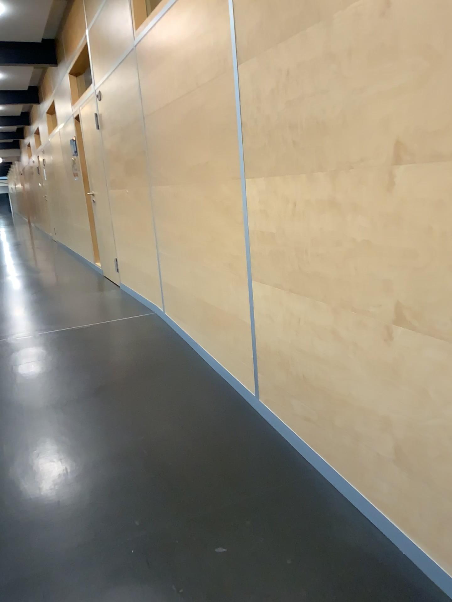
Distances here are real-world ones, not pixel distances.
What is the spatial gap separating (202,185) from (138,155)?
4.53 ft

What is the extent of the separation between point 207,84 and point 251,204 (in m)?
0.77

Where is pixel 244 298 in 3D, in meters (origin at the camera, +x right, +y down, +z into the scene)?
(0.11, 0.02, 2.64)

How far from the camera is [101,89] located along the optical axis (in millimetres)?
4887

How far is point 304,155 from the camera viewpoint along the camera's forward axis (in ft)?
6.35

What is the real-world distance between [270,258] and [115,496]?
4.02ft

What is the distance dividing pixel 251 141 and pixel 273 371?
3.63ft

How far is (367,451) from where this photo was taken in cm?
185

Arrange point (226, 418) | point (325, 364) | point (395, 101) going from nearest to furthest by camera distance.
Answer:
point (395, 101) → point (325, 364) → point (226, 418)

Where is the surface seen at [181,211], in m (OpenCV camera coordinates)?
(-0.29, -0.56, 3.36)

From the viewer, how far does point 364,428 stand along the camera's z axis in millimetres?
1844

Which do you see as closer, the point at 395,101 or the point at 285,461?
the point at 395,101

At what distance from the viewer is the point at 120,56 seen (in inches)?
165

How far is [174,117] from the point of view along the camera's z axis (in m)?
3.19

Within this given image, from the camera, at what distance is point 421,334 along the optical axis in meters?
1.51

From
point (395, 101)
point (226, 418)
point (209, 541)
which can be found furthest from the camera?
point (226, 418)

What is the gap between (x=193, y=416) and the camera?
266 centimetres

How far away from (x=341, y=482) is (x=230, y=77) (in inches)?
74.8

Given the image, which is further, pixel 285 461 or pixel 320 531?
pixel 285 461

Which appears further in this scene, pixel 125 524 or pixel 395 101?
pixel 125 524

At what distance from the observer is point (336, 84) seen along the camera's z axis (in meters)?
1.68

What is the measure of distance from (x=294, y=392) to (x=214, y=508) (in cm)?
63

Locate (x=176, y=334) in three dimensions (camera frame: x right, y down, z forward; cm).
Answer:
(-37, 30, 384)
